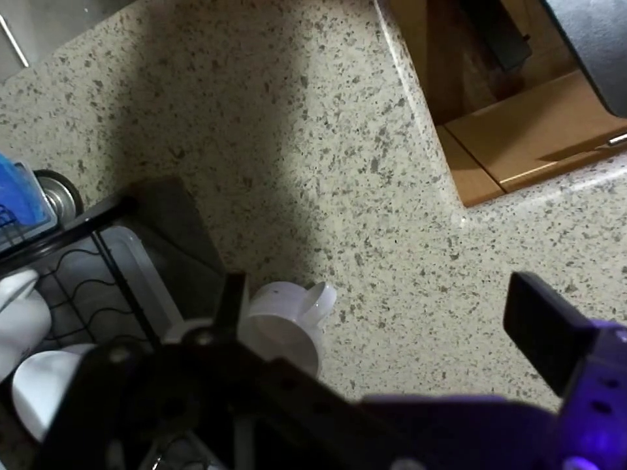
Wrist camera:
| measured distance the surface at (273, 39) to the speckled counter at (373, 196) | 18 cm |
| the surface at (273, 39) distance to camera | 46 cm |
| camera range gap the surface at (390, 351) over the surface at (419, 111) | 10 cm |
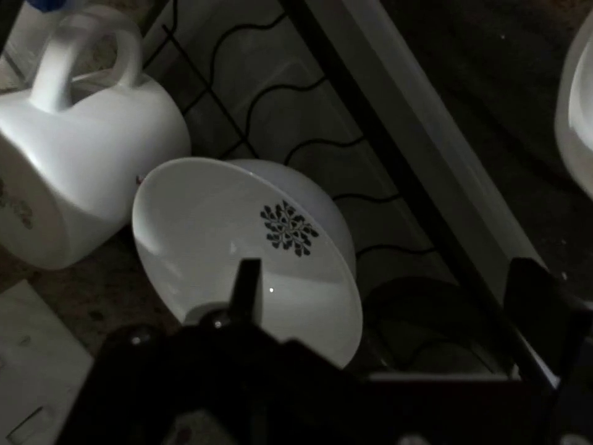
| measured distance the tipped cup at (102, 148) to the white bowl at (220, 235) | 9 cm |
| the surface at (328, 299) distance to camera | 29 cm |
| camera range gap the surface at (356, 200) over the rack at (356, 105) | 6 cm |
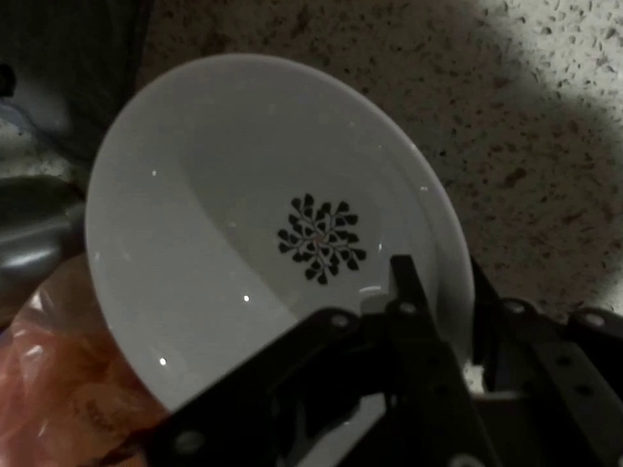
| measured distance the orange bag at (80, 383) to the bowl at (204, 182) | 11 cm |
| the orange bag at (80, 383) distance to camera | 23 cm |
| camera range gap the surface at (210, 194) over the surface at (576, 83) | 5 cm |
